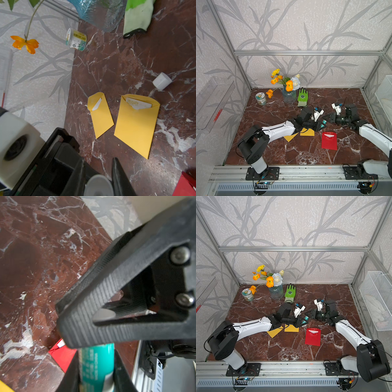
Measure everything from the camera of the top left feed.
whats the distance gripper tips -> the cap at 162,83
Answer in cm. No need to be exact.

18 cm in a straight line.

